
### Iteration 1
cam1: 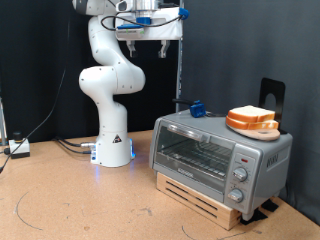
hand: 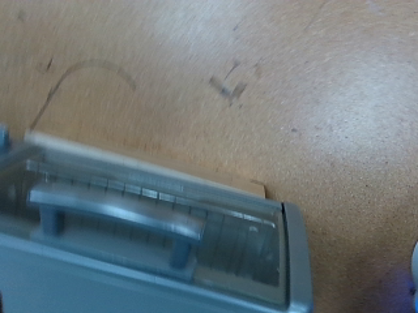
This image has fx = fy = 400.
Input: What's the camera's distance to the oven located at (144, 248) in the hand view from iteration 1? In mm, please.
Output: 323 mm

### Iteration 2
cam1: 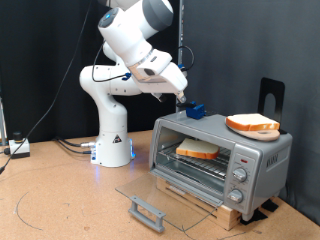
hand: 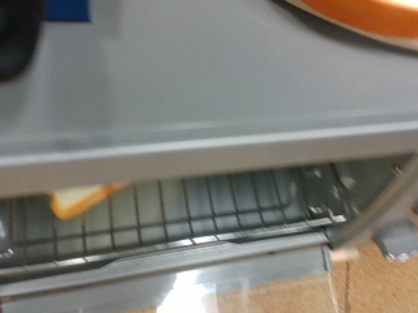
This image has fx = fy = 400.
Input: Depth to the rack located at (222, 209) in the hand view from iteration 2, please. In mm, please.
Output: 359 mm
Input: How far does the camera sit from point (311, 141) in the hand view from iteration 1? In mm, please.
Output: 519 mm
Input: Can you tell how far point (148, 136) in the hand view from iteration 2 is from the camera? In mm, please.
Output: 184 mm
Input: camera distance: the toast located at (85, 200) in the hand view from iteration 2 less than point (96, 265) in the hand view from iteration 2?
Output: yes
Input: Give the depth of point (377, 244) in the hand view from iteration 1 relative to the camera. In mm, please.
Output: 536 mm
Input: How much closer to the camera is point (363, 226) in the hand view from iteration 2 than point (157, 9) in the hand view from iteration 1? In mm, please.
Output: 193 mm
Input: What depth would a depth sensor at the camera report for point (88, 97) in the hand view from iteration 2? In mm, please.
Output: 186 mm
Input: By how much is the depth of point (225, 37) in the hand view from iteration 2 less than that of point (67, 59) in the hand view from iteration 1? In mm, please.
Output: 315 mm
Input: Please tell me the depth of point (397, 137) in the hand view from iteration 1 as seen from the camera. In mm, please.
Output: 509 mm
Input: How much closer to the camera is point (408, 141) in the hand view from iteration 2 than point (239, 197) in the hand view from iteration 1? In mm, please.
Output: 229 mm
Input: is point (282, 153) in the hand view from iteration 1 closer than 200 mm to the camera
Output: no
